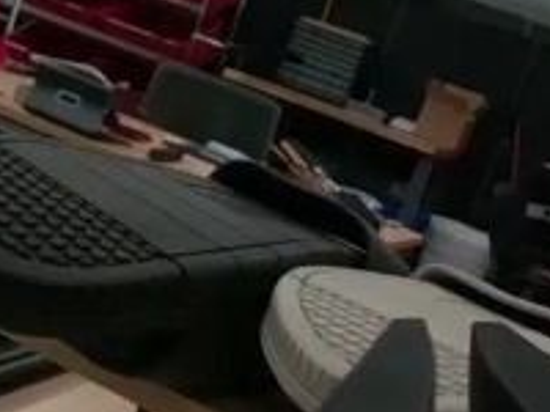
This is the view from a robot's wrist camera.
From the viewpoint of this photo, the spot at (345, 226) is 40.8 cm away.
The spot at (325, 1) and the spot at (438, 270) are 511.4 cm apart.
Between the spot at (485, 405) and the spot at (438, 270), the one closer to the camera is the spot at (485, 405).
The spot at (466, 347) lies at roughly 29.5 cm from the camera.
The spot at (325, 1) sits 536.9 cm from the camera.
